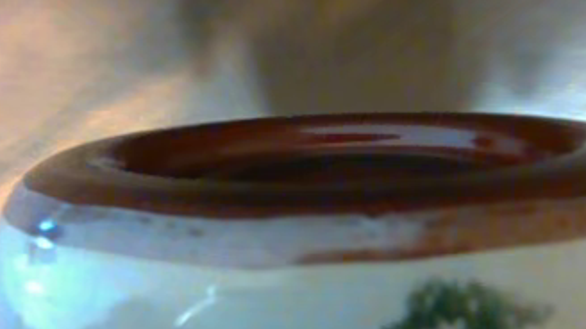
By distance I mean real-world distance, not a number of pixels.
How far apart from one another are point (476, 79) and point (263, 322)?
8.8 centimetres

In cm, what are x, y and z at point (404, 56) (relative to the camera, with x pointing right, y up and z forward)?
(2.3, 2.2, 11.8)

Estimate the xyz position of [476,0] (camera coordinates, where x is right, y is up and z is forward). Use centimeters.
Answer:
(3.5, 3.1, 10.9)

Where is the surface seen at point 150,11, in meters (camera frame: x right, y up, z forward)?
(-0.029, 0.031, 0.122)

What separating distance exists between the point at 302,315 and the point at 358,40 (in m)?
0.083

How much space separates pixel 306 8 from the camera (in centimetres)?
11.6

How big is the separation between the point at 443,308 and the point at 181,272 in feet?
0.069

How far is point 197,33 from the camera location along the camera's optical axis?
12.3 cm

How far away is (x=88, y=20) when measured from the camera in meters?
0.126

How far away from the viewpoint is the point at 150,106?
0.440ft

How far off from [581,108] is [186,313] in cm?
10.1

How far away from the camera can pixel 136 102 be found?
0.135 metres

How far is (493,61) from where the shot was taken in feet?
0.377

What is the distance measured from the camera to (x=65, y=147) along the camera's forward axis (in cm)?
14.4

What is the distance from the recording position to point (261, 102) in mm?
129

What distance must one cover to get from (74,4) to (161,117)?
0.029 m

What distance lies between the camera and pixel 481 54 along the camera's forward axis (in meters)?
0.115
